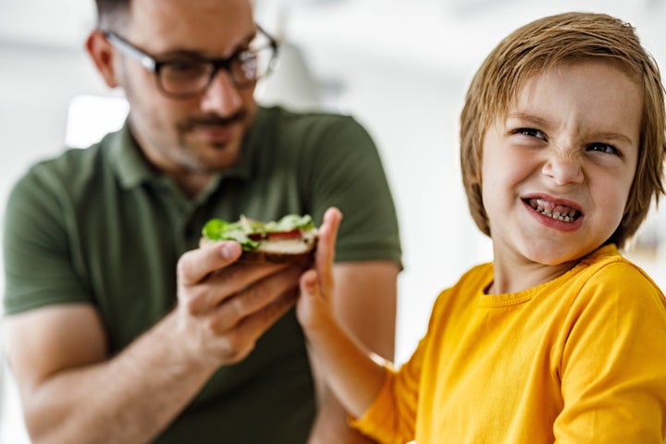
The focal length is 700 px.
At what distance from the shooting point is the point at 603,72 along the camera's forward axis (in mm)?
680

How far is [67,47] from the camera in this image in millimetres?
4281

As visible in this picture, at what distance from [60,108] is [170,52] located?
332 centimetres

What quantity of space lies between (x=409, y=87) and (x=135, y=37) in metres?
4.35

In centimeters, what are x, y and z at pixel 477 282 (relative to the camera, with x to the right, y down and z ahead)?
(19, 8, 90)

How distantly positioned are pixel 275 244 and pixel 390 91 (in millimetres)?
4598

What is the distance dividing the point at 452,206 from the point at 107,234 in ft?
15.0

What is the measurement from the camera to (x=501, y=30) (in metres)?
4.31

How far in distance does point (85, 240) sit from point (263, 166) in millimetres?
404

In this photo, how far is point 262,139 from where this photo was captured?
1.59 metres

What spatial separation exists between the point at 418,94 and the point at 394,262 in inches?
177

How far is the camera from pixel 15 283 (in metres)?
1.42

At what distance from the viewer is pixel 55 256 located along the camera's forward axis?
144cm

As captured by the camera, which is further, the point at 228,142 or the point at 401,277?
the point at 401,277

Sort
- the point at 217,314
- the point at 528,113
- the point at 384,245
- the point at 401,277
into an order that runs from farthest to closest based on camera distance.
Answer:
1. the point at 401,277
2. the point at 384,245
3. the point at 217,314
4. the point at 528,113

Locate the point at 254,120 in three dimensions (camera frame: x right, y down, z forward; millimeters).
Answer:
(-181, -235, 1625)

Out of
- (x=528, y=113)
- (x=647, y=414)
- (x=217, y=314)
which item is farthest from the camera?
(x=217, y=314)

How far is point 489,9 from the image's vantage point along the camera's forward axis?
158 inches

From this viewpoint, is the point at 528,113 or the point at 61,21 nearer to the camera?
the point at 528,113

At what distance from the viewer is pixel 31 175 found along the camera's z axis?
150 cm

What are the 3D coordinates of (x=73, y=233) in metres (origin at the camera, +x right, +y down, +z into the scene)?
(-0.54, 0.02, 1.45)

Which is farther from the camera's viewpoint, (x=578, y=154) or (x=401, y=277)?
(x=401, y=277)

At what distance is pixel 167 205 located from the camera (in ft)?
4.93
